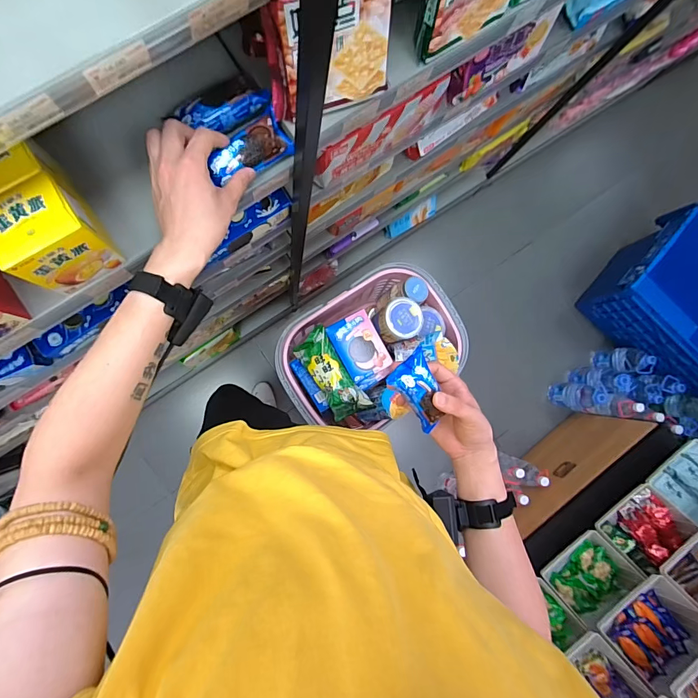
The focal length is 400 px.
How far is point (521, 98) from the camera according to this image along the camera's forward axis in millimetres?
969

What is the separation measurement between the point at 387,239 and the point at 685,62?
1.364 m

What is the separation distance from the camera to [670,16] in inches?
46.30

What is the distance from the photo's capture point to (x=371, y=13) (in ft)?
1.445

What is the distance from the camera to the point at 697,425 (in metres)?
1.684

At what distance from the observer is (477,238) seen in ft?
5.971

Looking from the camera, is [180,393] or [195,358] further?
[180,393]

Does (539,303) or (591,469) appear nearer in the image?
(591,469)

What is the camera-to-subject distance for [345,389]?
841 mm

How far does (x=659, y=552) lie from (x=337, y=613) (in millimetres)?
1530

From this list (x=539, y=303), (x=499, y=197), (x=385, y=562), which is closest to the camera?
(x=385, y=562)

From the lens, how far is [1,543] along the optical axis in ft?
0.915

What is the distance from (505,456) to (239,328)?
1.127 m

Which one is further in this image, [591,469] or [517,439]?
[517,439]

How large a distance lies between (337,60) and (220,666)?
565 mm

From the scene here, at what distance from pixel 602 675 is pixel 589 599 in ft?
0.688

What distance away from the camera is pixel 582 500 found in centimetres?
133.6

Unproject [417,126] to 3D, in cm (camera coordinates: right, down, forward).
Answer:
(11.2, -36.7, 69.5)

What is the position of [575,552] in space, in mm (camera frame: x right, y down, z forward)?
(728, 660, 1258)

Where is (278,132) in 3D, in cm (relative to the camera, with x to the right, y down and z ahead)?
(-9.0, -26.8, 51.3)

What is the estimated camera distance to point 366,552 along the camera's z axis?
31.0 centimetres

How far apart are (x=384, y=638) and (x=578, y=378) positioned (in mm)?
1869

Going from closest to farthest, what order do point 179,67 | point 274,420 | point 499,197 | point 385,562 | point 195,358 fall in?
point 385,562
point 179,67
point 274,420
point 195,358
point 499,197
